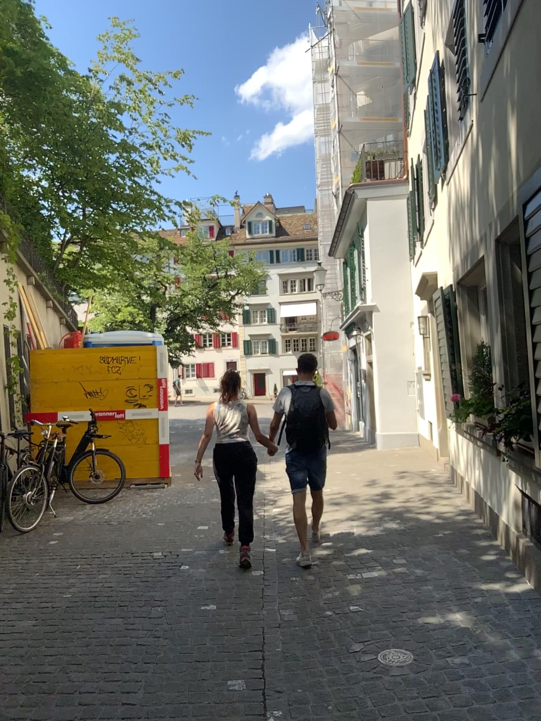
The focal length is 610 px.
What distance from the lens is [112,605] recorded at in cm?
409

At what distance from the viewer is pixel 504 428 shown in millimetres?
4125

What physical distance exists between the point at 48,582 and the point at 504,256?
4.14 m

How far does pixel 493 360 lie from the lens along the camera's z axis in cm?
480

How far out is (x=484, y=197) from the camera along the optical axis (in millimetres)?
4559

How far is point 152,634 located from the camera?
3.61m

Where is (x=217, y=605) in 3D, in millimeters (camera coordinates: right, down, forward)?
(-365, 1652, 4043)

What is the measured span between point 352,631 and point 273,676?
2.11ft

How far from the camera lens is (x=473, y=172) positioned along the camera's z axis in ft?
16.1

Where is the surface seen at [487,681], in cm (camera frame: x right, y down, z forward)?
(101, 151, 283)

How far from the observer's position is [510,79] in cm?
378

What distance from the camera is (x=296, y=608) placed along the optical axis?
394 cm

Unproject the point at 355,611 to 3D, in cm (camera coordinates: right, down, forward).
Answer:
(52, 159, 381)

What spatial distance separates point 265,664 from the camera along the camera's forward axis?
10.5 feet

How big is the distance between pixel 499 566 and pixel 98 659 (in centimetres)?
278
